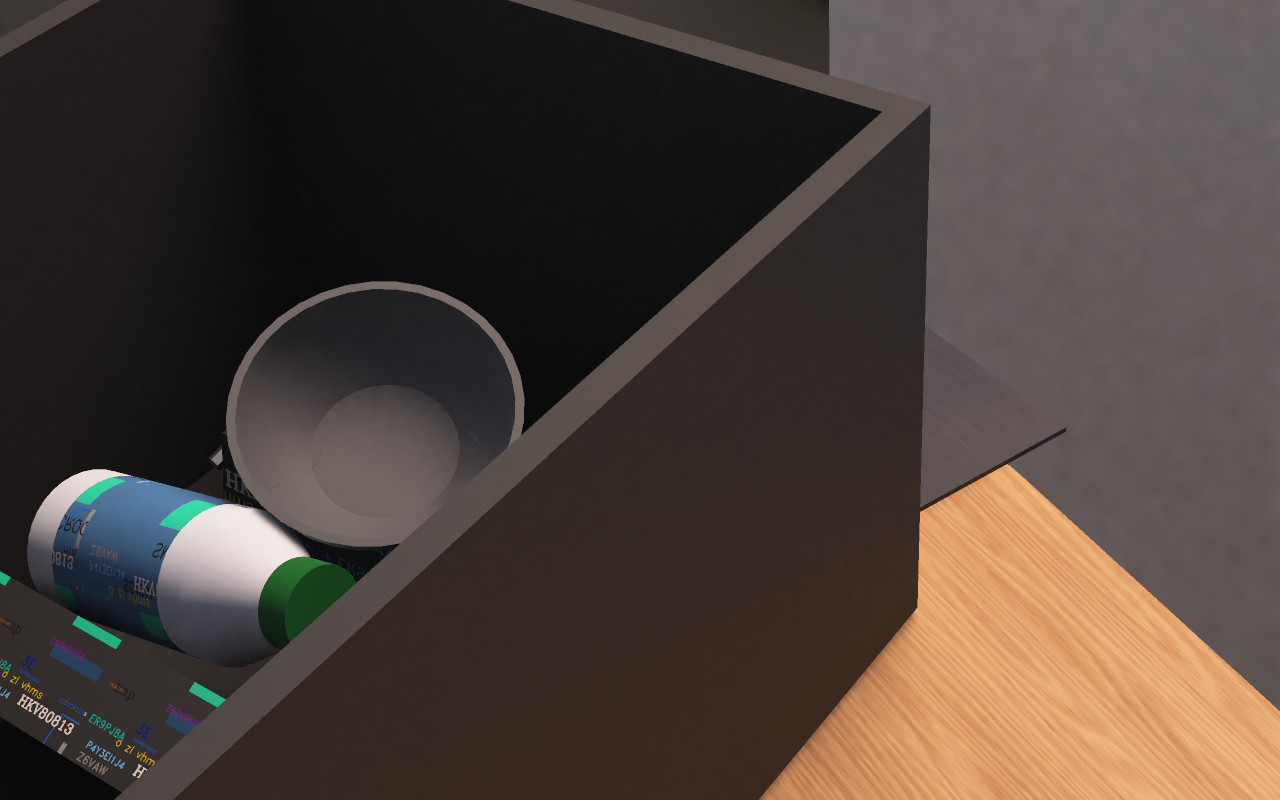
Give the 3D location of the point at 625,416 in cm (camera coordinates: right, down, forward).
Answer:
(-0.4, 0.4, 52.7)

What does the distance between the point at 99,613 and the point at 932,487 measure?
33.3cm

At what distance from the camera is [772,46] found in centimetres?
242.5

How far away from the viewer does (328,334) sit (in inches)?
26.86

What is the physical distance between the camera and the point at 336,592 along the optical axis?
62.1 centimetres

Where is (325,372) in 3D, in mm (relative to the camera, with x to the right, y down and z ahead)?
(-108, -9, 686)

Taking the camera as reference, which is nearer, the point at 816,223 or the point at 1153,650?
the point at 816,223

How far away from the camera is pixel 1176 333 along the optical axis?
121.3 cm

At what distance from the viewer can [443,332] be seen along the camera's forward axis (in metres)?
0.682

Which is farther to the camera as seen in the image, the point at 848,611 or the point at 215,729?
the point at 848,611

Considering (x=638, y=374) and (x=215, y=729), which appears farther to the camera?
(x=638, y=374)

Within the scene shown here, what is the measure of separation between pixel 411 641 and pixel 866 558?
0.257m

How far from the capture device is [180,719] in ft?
2.005

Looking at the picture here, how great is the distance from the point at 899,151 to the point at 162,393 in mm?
341

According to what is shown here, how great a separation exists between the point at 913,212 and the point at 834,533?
111 mm

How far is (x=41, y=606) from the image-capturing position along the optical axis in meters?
0.648

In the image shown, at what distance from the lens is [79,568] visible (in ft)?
2.159

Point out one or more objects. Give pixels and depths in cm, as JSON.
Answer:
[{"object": "bottle", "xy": [178, 567], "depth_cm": 62.5}]
